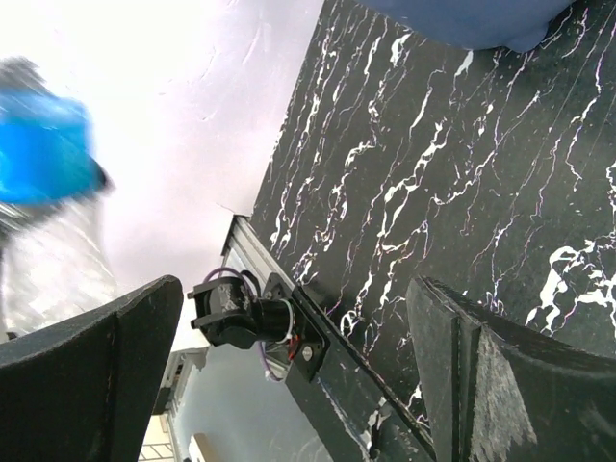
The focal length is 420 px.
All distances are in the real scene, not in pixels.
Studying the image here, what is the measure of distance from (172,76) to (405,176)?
0.457 meters

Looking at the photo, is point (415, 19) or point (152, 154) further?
point (152, 154)

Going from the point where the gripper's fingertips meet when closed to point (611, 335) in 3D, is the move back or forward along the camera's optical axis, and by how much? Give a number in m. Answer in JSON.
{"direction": "forward", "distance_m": 0.133}

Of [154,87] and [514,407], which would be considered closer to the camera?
[514,407]

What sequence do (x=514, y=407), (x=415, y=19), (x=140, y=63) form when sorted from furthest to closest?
1. (x=140, y=63)
2. (x=415, y=19)
3. (x=514, y=407)

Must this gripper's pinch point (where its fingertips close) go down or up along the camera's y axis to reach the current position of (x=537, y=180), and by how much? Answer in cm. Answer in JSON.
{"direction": "up", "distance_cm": 6.1}

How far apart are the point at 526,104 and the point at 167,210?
2.179 ft

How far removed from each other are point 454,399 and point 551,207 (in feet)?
0.955

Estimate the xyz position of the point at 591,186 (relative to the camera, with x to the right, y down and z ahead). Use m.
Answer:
(0.215, -0.034, 0.310)

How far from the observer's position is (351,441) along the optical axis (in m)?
0.478

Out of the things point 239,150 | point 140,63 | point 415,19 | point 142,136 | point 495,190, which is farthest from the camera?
point 239,150

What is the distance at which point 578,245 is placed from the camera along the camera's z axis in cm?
31.1

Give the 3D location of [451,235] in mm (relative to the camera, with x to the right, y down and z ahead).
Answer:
(143, 4, 411)

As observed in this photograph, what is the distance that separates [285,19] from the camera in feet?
2.384

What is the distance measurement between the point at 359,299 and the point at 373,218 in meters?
0.102

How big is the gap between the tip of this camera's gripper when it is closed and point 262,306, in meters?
0.454

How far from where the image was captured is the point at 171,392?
1.061m

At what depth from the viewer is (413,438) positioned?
0.410 metres

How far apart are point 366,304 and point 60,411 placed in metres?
0.443

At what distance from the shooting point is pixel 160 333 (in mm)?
128

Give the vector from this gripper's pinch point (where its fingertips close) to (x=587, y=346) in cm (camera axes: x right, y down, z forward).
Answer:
(20.7, 6.4, 14.4)

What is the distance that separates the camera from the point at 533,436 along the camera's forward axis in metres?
0.064

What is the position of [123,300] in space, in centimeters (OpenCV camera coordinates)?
(-5.1, 1.9, 11.5)

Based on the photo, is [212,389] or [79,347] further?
[212,389]

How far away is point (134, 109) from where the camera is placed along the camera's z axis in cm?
71.5

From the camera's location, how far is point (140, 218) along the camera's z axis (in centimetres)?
82.0

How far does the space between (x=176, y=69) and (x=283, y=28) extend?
198 mm
